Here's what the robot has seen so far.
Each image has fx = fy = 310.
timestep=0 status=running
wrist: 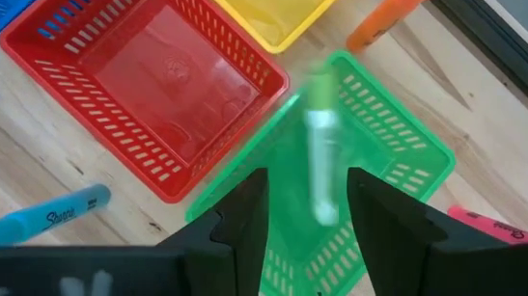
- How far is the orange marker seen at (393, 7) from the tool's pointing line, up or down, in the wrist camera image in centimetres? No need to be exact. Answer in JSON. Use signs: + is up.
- {"up_cm": 6}
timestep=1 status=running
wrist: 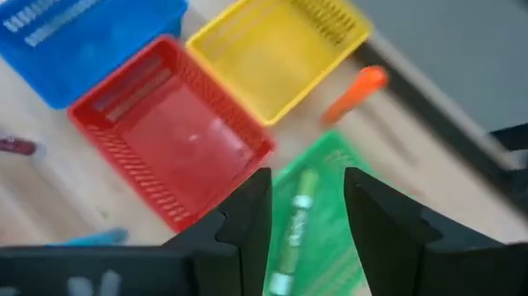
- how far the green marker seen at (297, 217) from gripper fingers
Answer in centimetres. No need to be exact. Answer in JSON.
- {"value_cm": 21}
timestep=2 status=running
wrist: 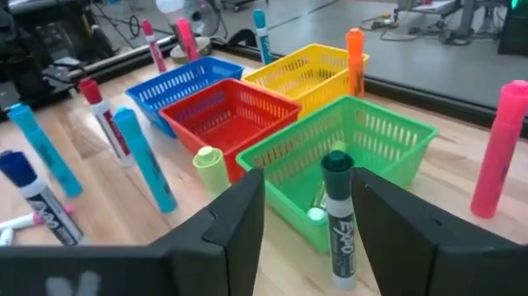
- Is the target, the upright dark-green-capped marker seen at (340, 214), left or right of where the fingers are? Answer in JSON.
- {"value": "right"}
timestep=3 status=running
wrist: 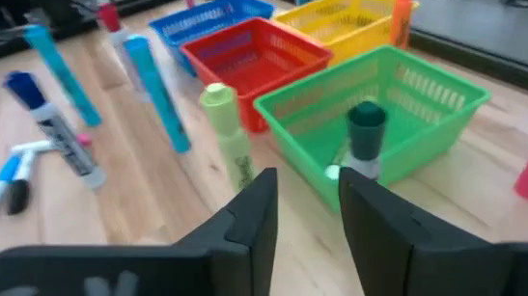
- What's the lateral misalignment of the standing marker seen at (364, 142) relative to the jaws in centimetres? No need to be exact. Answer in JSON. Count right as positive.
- {"right_cm": 3}
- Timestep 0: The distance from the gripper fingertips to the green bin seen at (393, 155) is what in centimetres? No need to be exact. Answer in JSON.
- {"value_cm": 17}
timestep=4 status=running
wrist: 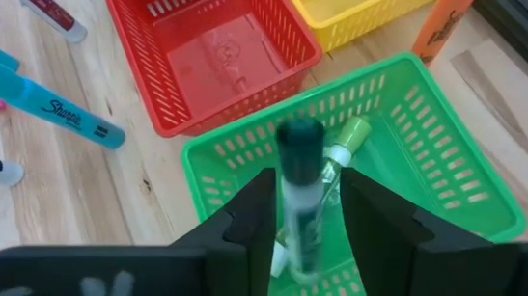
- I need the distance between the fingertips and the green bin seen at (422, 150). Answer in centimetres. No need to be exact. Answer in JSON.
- {"value_cm": 13}
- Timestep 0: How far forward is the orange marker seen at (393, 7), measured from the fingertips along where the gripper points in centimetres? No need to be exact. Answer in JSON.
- {"value_cm": 10}
